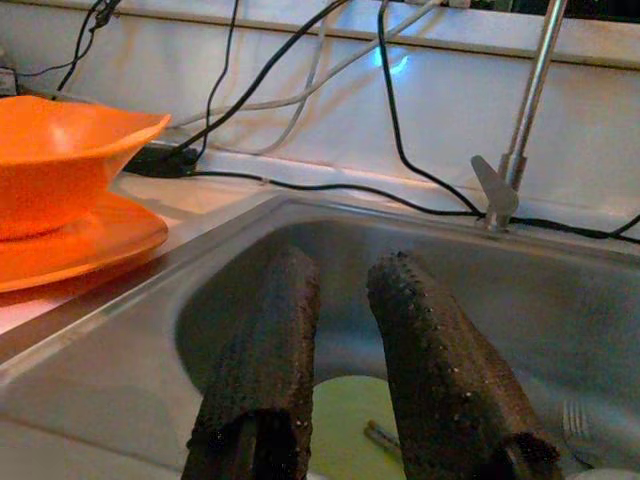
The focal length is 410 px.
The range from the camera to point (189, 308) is 9in.
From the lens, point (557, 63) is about 18in away.
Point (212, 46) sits 21in from the camera.
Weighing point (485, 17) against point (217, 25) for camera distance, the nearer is point (485, 17).
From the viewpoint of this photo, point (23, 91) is 23in away.
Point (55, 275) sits 7in from the camera.
